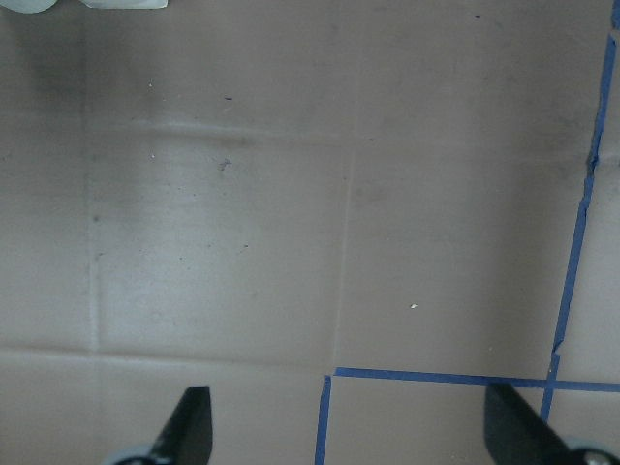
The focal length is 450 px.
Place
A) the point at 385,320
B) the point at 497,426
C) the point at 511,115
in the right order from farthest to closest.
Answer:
the point at 385,320 > the point at 511,115 > the point at 497,426

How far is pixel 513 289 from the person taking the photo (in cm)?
45.4

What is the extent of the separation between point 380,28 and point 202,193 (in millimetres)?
226

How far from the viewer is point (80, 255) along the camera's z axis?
1.462 feet

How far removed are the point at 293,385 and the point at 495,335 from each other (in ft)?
0.71

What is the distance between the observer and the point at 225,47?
0.41 metres

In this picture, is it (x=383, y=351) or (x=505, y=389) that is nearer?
(x=505, y=389)

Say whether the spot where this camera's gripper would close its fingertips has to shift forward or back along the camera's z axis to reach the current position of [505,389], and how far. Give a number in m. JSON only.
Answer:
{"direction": "back", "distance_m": 0.024}

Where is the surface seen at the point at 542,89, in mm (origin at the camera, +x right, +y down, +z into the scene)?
(213, -131, 418)

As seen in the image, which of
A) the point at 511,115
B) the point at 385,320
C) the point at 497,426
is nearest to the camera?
the point at 497,426

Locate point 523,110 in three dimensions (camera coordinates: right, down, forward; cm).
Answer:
(19.6, -11.2, 42.2)

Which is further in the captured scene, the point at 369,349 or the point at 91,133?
the point at 369,349

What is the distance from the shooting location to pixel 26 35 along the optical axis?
407 millimetres

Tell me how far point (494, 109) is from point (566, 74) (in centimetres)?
7.3

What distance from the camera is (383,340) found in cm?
46.4

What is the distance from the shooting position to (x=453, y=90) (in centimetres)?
41.8

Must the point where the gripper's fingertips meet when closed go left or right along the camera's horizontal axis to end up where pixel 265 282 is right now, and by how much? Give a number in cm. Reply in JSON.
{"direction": "left", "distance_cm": 6.1}

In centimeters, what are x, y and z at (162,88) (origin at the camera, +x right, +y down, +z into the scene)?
(-14.3, -13.1, 41.6)

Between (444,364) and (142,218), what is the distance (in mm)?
341

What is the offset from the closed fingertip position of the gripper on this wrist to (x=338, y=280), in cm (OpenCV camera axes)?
(1.2, -0.9, 29.2)

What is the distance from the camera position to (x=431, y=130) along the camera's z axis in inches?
16.73

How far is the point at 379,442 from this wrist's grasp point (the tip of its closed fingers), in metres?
0.37

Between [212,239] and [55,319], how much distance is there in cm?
18.5

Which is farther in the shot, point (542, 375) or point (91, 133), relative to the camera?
point (542, 375)

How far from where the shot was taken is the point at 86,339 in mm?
463

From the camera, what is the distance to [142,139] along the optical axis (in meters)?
0.42

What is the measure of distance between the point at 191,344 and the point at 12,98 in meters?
0.29
